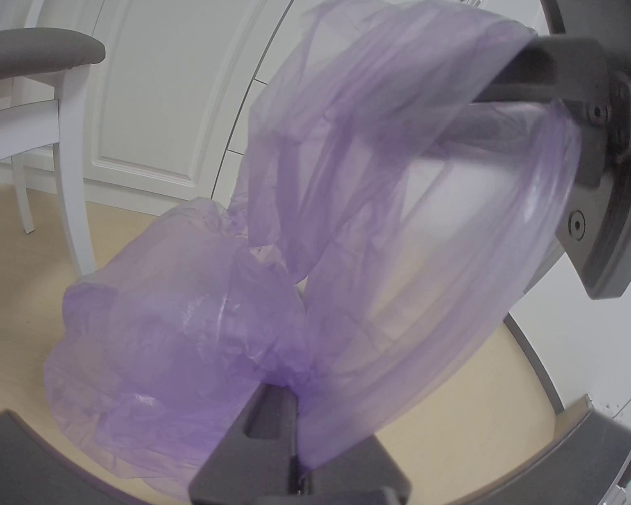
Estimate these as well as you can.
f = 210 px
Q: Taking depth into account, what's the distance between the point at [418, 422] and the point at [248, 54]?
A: Roughly 38.9 inches.
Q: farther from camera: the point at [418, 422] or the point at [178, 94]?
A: The point at [418, 422], by depth.
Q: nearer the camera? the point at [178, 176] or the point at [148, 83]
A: I'd say the point at [148, 83].
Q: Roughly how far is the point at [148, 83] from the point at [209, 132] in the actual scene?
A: About 7.4 inches.
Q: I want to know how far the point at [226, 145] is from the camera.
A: About 18.4 inches.
